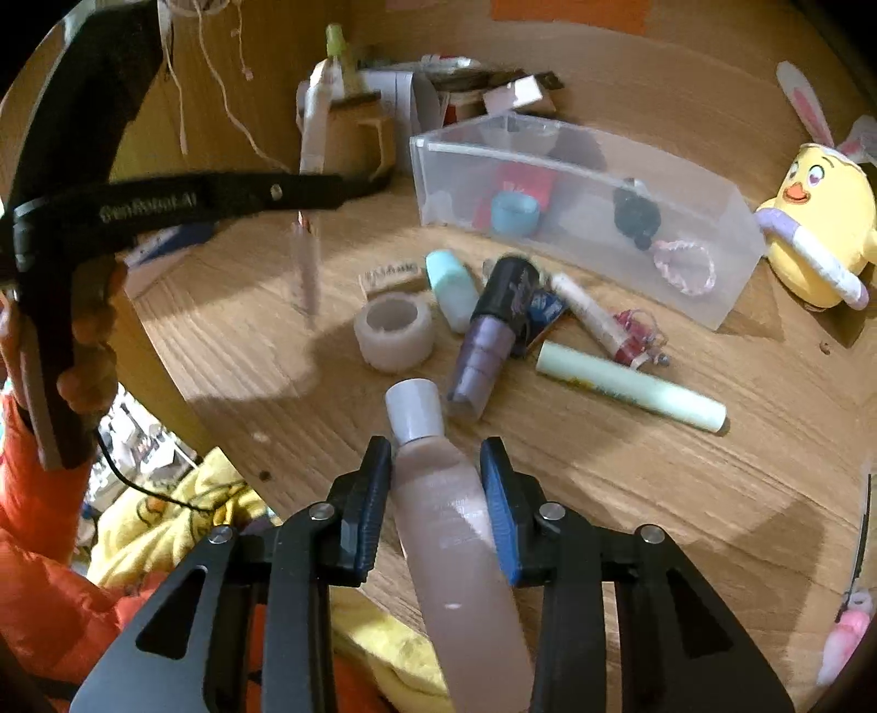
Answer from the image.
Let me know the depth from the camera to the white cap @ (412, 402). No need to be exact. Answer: 12 centimeters
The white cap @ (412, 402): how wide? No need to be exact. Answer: 2 centimeters
